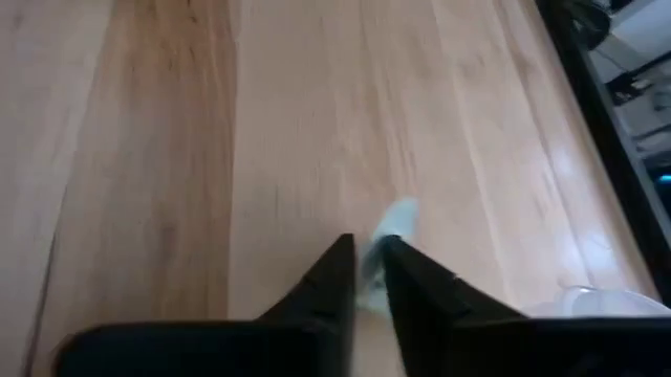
The distance from the camera to pixel column 303, row 261 is 119 millimetres.
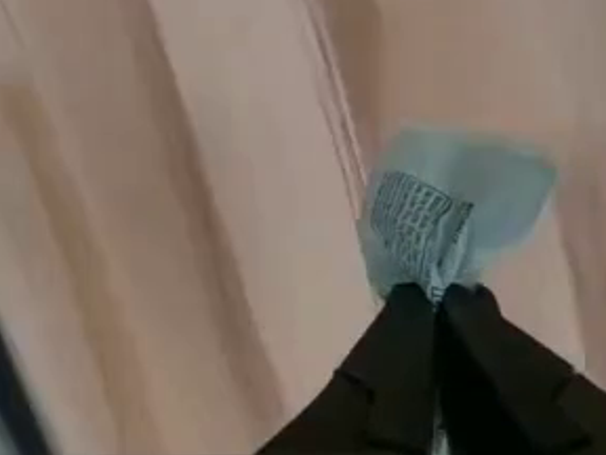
The distance from the camera to pixel column 266, row 327 is 199 millimetres.
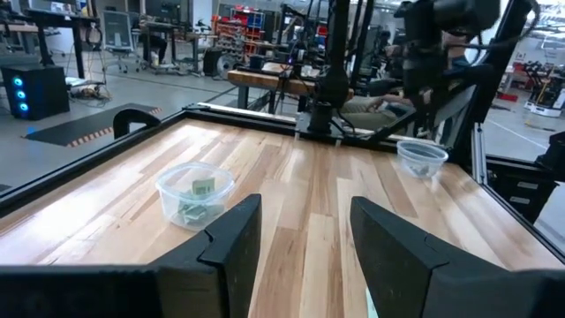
The distance from the camera to pixel column 165, row 42 is 4504 millimetres.
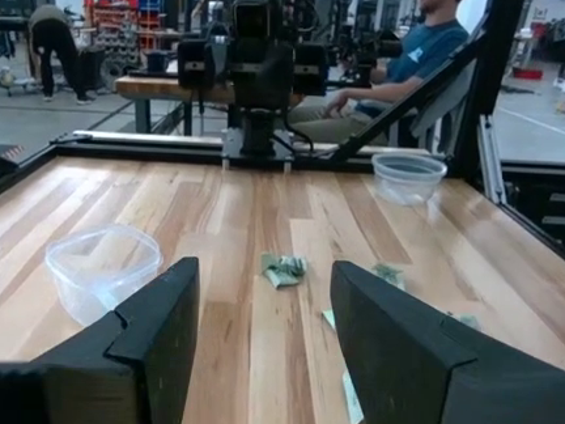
The distance from the camera to pixel column 539, row 169 is 767 millimetres.
